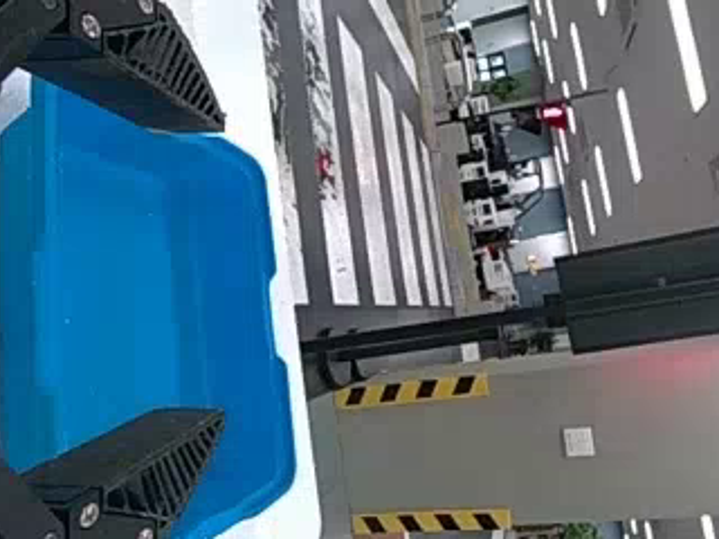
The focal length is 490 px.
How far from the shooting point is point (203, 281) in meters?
0.491

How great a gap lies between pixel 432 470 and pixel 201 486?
7.072ft

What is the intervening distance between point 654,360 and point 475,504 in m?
1.073

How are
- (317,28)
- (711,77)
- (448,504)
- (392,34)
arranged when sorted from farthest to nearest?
(392,34)
(711,77)
(317,28)
(448,504)

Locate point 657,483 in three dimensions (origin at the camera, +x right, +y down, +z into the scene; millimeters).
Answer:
(1309, 946, 2024)

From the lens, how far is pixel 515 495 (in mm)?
2228

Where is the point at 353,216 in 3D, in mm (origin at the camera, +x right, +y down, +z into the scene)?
(-29, -360, 3346)

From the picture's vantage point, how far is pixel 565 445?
2.170 meters

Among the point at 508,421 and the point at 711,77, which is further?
the point at 711,77

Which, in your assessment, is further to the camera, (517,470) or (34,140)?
(517,470)

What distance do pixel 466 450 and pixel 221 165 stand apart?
7.191 ft

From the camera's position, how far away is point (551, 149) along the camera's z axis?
711.1cm

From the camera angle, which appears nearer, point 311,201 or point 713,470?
point 713,470

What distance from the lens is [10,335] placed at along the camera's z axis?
300 mm

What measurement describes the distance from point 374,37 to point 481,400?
3901 millimetres

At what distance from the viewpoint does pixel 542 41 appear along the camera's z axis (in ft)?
22.240

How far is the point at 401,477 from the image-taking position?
242.6 centimetres

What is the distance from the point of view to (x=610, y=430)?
2106 millimetres

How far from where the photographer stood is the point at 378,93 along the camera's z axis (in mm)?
4511

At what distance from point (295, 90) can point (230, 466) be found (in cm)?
258.6

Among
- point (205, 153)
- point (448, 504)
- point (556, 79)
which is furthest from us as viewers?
point (556, 79)

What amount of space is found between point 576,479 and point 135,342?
2.272 m

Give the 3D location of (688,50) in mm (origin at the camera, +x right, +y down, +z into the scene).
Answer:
(2725, -1820, 3772)
